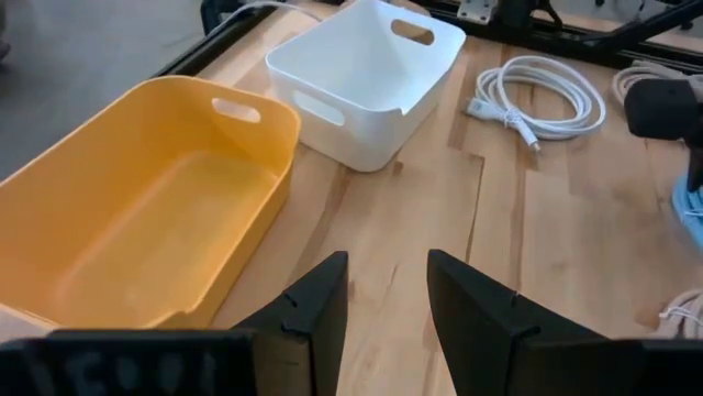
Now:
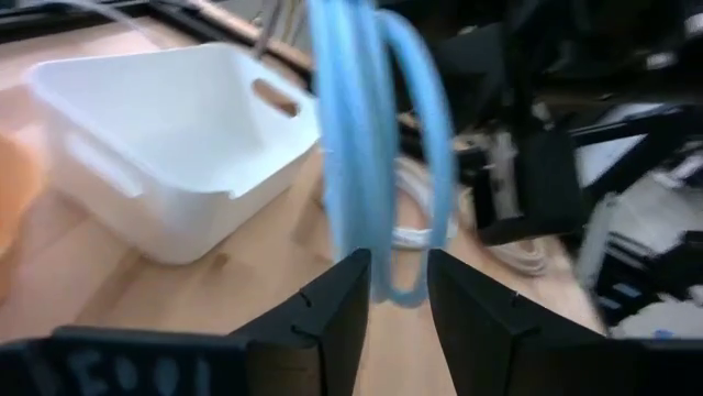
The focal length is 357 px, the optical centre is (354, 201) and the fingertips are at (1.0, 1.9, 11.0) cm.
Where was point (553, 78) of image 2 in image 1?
out of view
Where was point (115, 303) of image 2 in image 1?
[341, 202]
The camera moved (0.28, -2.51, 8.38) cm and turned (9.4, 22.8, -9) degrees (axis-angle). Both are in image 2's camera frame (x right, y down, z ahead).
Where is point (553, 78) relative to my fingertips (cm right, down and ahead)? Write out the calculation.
Match in image 1: out of view, so can't triangulate
Estimated depth ≈ 15.7 cm
Right of the camera = (x - centre x) · depth / focal length = (553 - 354) · 15.7 / 357 = 8.8 cm
Down from the camera = (y - centre y) · depth / focal length = (78 - 201) · 15.7 / 357 = -5.4 cm
Offset = (right, down, depth) - fingertips = (8.8, -5.4, 15.7) - (1.0, 1.9, 11.0) = (7.8, -7.3, 4.7) cm
Would closing now pinch that exact spot? no
